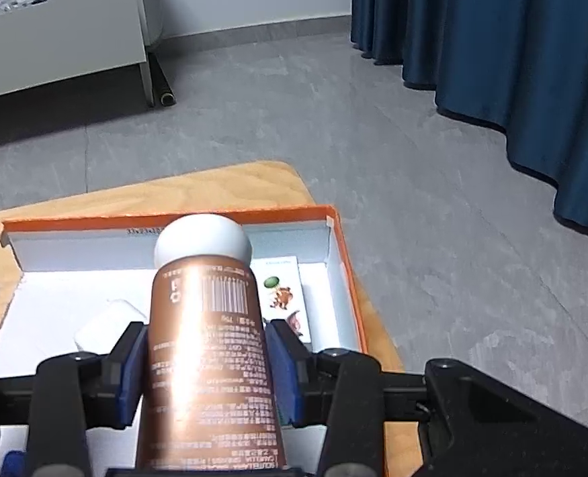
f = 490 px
If I'm looking through this camera, how far away is the white cap? [millimetres] Number only.
Answer: 135
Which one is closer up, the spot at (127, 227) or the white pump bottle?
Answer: White pump bottle not found
